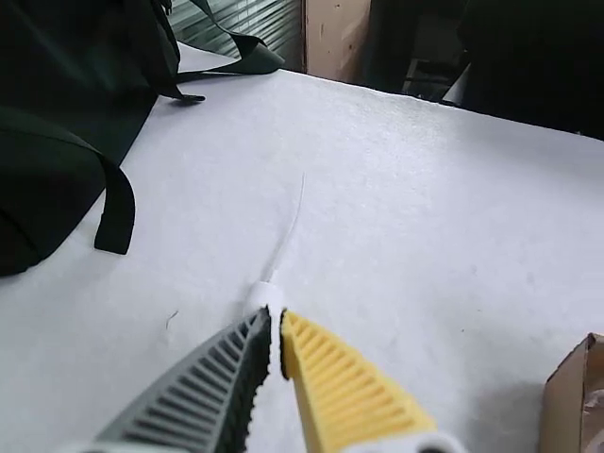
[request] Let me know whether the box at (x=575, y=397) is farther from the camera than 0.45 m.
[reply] No
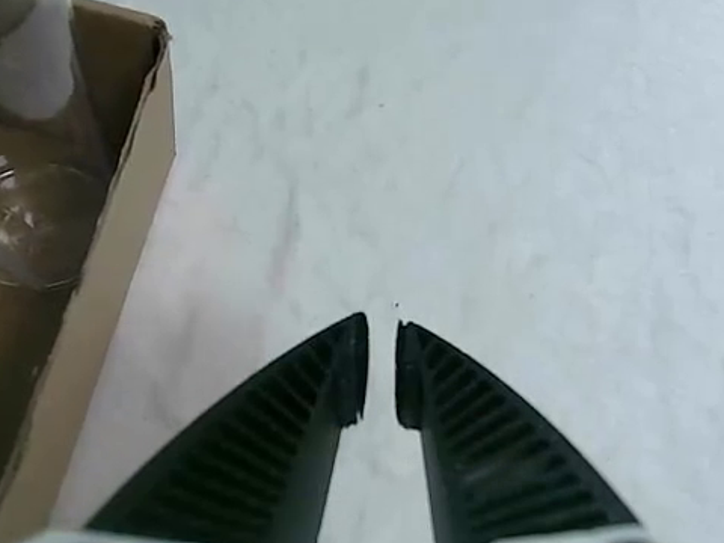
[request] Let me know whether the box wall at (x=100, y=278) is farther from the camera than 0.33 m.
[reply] No
